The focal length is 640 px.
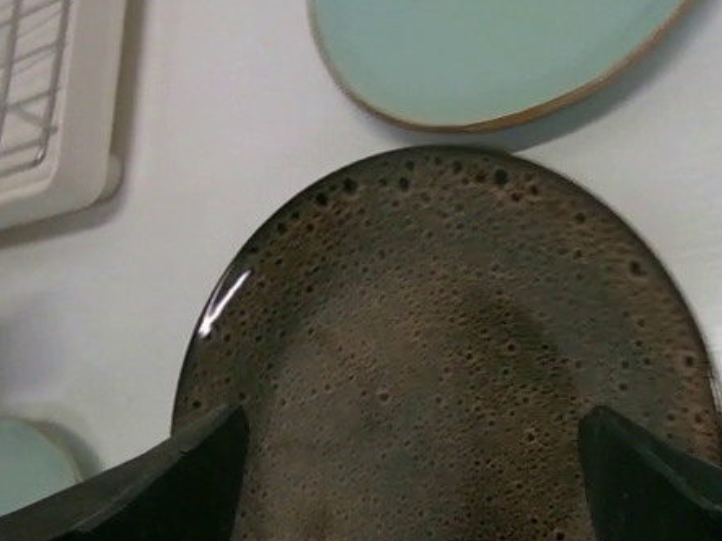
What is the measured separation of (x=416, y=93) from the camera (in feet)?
0.93

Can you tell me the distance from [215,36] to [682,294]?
30.5 cm

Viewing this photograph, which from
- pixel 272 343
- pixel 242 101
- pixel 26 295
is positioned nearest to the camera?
pixel 272 343

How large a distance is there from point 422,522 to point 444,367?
0.204 feet

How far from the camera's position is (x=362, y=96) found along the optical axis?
0.962 feet

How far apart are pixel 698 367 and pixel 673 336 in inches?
0.49

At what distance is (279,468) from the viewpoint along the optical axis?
0.29 m

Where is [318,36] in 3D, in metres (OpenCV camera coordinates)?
(-0.019, -0.111, 0.318)

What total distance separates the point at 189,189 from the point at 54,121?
8.9 centimetres

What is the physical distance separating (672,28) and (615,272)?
101mm

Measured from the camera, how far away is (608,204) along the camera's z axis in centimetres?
23.9

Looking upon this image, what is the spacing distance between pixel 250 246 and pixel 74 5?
20.7cm

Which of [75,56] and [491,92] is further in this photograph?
[75,56]

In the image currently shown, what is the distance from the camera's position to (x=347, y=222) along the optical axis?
0.29 metres

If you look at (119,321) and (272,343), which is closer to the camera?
(272,343)

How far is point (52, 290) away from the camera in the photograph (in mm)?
433

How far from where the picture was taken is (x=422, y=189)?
0.27 metres

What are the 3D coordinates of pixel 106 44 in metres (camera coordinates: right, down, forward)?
(-0.152, -0.135, 0.413)

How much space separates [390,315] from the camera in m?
0.28

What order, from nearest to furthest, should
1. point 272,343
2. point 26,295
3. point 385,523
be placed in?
point 385,523 → point 272,343 → point 26,295

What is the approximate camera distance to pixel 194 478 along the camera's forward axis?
0.368 ft

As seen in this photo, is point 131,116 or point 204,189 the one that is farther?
point 131,116

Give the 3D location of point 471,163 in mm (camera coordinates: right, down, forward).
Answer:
(44, -42, 254)
